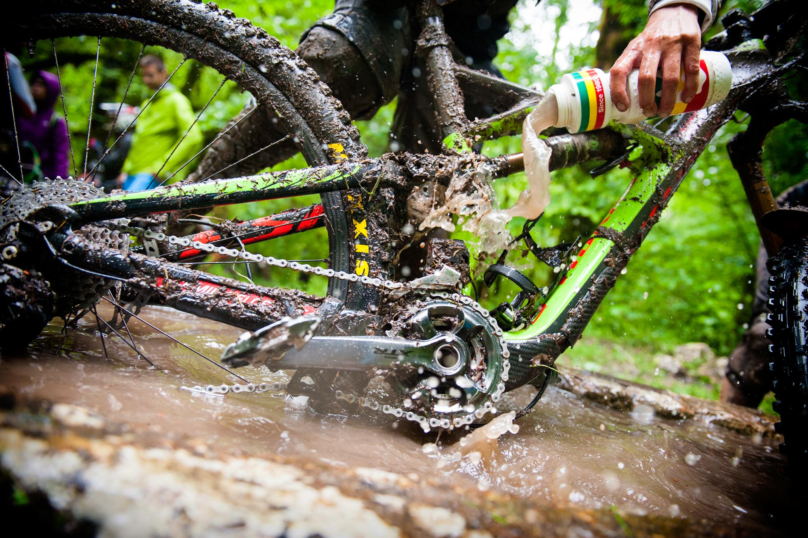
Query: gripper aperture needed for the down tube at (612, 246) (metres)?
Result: 0.046
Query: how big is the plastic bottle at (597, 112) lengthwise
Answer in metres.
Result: 0.211
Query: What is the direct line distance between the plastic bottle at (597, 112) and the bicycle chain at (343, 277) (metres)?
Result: 0.283
